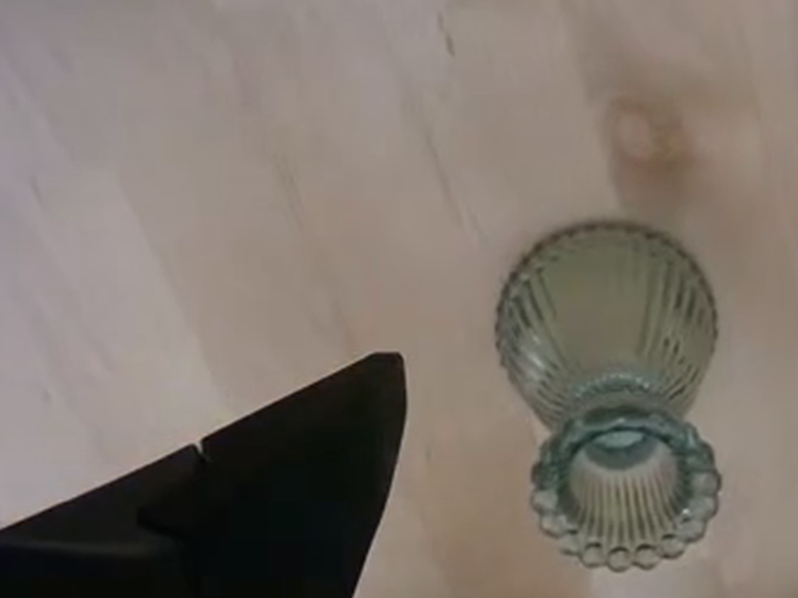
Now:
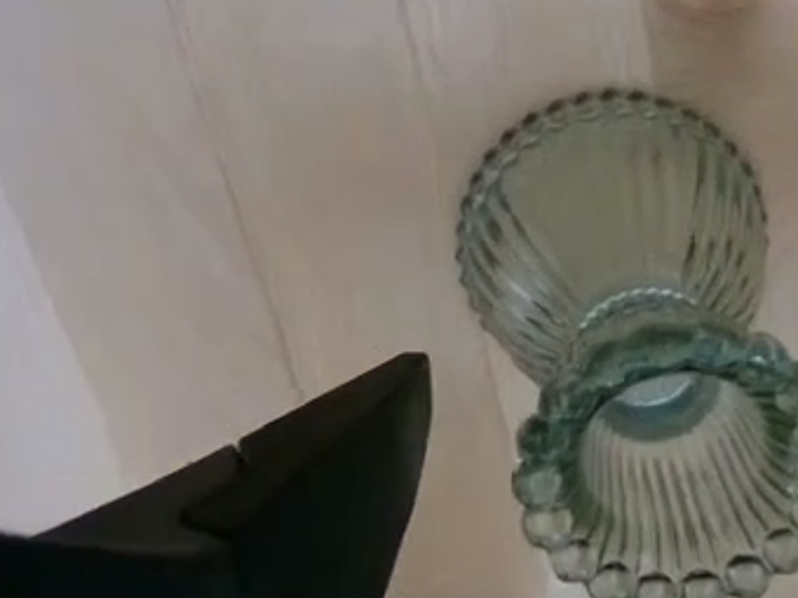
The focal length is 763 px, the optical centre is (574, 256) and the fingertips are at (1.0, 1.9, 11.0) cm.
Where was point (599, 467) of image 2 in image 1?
[585, 486]
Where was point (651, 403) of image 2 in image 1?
[619, 445]
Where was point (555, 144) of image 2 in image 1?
[556, 265]
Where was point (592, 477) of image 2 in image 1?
[579, 493]
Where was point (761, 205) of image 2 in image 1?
[707, 292]
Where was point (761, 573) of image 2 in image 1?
[679, 542]
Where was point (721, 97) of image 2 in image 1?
[671, 220]
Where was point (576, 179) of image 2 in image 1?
[571, 292]
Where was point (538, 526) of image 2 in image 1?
[546, 523]
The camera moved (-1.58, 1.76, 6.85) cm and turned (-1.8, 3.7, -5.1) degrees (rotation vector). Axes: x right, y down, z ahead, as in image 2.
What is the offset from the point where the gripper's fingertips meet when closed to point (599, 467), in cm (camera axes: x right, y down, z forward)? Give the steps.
Match in image 1: (585, 486)
Lens distortion: small
Corrected for the turn = (585, 486) rotated by (1.8, -3.7, 5.1) degrees = (517, 458)
Parallax in x = 517 - 599 = -82 px
Pixels from centre = 517 - 574 = -57 px
Depth = (focal length × move right - pixels from centre × move ahead) / parallax = (763 × (-1.58) - (-57) × 6.85) / (-82) = (-1205.54 - (-390.45)) / (-82) = -815.09 / (-82) = 9.9 cm
Right of the camera = (x - centre x) × depth / focal length = (599 - 574) × 9.9 / 763 = 0.3 cm
Down from the camera = (y - centre y) × depth / focal length = (467 - 256) × 9.9 / 763 = 2.7 cm
Offset = (right, down, depth) - fingertips = (0.3, 2.7, 9.9) - (1.0, 1.9, 11.0) = (-0.7, 0.8, -1.1) cm
Between the fingers? yes
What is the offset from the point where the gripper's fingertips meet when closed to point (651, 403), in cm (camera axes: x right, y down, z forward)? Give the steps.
Match in image 1: (619, 445)
Lens distortion: small
Corrected for the turn = (619, 445) rotated by (1.8, -3.7, 5.1) degrees = (554, 421)
Parallax in x = 554 - 651 = -97 px
Pixels from centre = 554 - 574 = -20 px
Depth = (focal length × move right - pixels from centre × move ahead) / parallax = (763 × (-1.58) - (-20) × 6.85) / (-97) = (-1205.54 - (-137)) / (-97) = -1068.54 / (-97) = 11.0 cm
Right of the camera = (x - centre x) × depth / focal length = (651 - 574) × 11.0 / 763 = 1.1 cm
Down from the camera = (y - centre y) × depth / focal length = (403 - 256) × 11.0 / 763 = 2.1 cm
Offset = (right, down, depth) - fingertips = (1.1, 2.1, 11.0) - (1.0, 1.9, 11.0) = (0.1, 0.2, 0.0) cm
Between the fingers? yes
